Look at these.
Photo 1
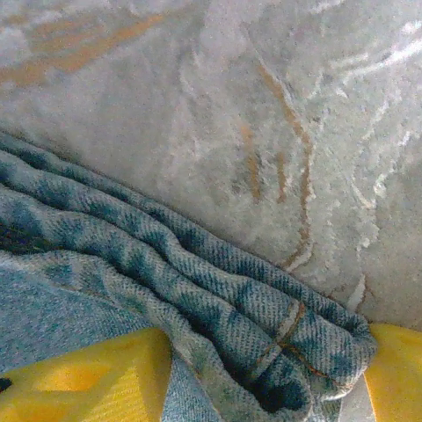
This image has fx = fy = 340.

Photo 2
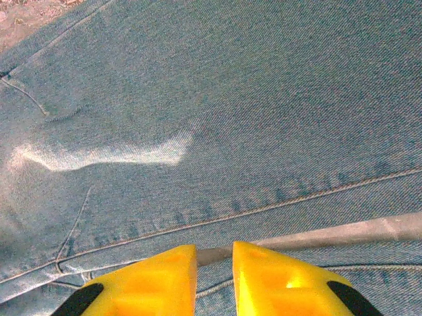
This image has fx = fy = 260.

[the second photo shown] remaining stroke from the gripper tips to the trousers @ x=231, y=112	9 cm.
